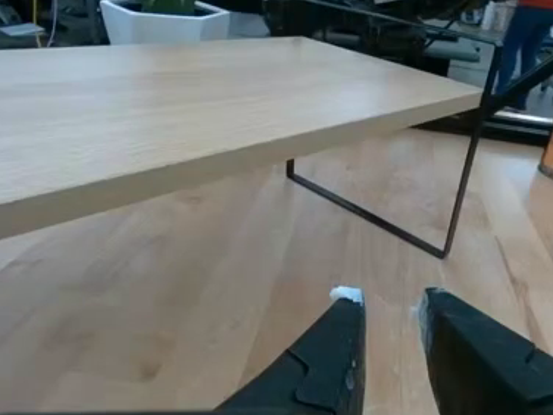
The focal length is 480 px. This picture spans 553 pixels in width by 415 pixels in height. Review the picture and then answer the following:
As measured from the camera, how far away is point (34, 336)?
0.979 ft

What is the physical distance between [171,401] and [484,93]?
0.936ft

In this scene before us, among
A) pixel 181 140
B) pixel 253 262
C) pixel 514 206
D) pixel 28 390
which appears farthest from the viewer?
pixel 514 206

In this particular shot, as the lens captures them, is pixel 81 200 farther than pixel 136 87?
No

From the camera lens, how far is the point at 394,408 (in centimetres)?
25.7

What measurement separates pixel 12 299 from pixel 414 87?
0.979ft

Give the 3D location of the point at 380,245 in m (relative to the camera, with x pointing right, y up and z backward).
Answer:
(0.091, -0.033, -0.407)

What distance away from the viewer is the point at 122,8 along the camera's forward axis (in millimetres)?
565

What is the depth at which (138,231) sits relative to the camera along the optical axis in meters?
0.41

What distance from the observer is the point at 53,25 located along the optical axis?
4192 mm

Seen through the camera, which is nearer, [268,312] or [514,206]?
[268,312]

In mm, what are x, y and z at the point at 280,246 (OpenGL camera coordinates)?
(4, -32, -399)

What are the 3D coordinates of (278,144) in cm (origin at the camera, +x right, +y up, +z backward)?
(0.2, 2.8, -21.3)

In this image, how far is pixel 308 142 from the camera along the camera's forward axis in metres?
0.22

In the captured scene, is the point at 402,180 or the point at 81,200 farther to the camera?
the point at 402,180

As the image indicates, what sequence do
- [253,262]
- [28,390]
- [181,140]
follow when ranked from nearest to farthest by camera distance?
[181,140], [28,390], [253,262]

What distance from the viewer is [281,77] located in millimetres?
313

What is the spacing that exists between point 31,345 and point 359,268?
0.737 ft

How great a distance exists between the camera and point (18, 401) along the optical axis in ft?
0.85

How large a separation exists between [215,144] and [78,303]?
18.6 centimetres

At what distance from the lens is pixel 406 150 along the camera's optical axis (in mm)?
617

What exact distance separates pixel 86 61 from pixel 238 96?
0.11m

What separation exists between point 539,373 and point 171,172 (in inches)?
5.79
